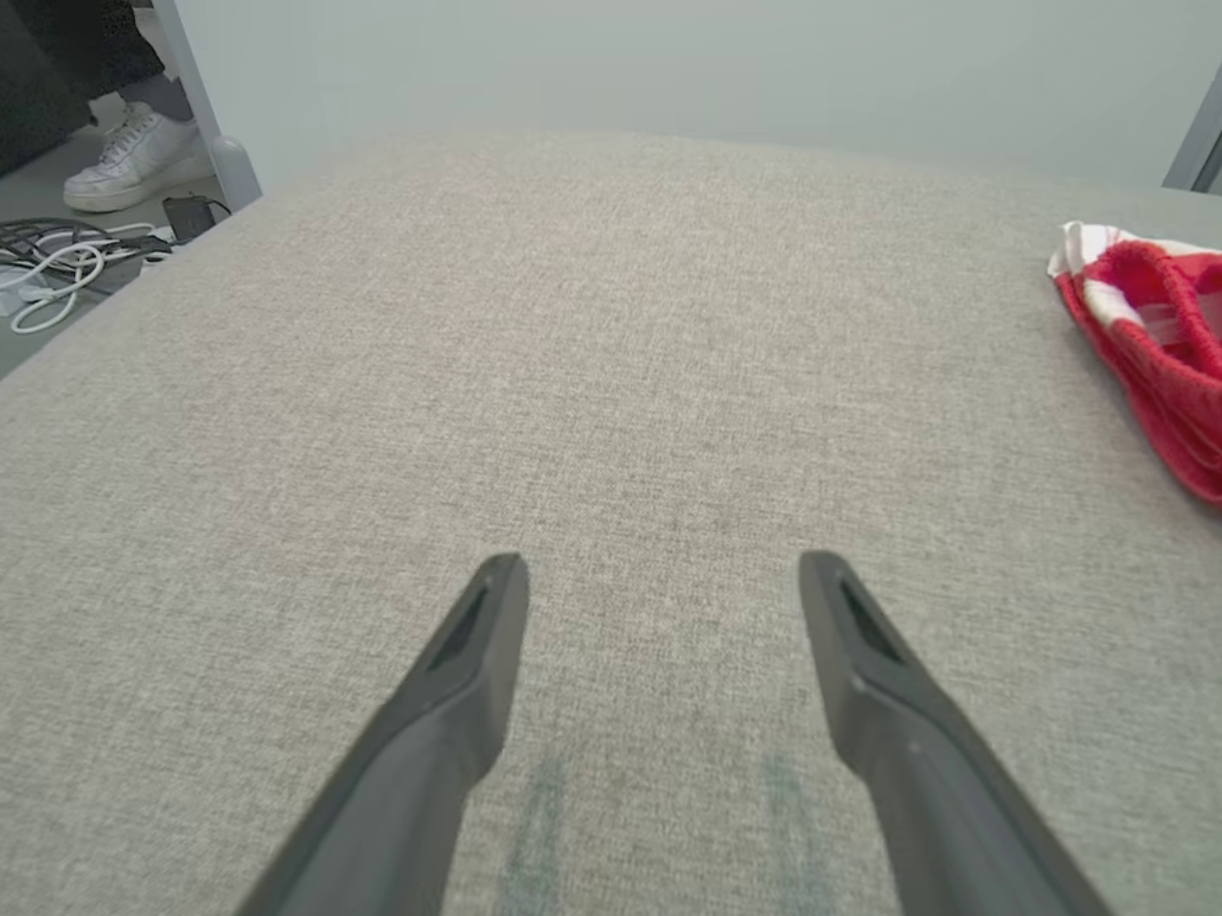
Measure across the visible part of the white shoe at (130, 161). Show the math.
Real span ≈ 13.4 cm
Edge pixels: (116, 125), (144, 198)
Span in pixels = √((144 - 116)² + (198 - 125)²) = 78 px
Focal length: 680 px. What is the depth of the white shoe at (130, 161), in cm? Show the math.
Distance = focal length · real span / span in pixels = 680 · 13.4 / 78 = 116.8 cm
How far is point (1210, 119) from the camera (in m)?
0.58
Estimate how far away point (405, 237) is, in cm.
28.8
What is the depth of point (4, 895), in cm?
12.6
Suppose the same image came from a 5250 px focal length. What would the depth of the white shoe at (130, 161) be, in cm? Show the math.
Distance = focal length · real span / span in pixels = 5250 · 13.4 / 78 = 901.9 cm
